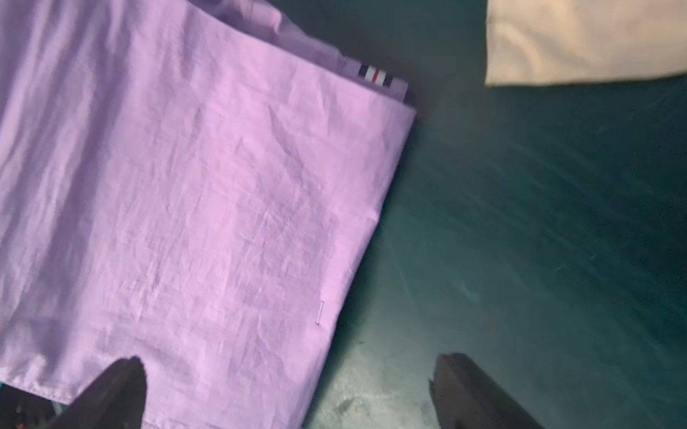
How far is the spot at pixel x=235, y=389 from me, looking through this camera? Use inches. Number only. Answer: 8.5
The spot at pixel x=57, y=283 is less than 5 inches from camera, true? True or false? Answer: False
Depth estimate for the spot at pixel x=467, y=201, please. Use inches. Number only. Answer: 7.8
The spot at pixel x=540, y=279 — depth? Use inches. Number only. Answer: 7.2
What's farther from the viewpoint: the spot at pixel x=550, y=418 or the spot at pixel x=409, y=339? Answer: spot at pixel x=409, y=339
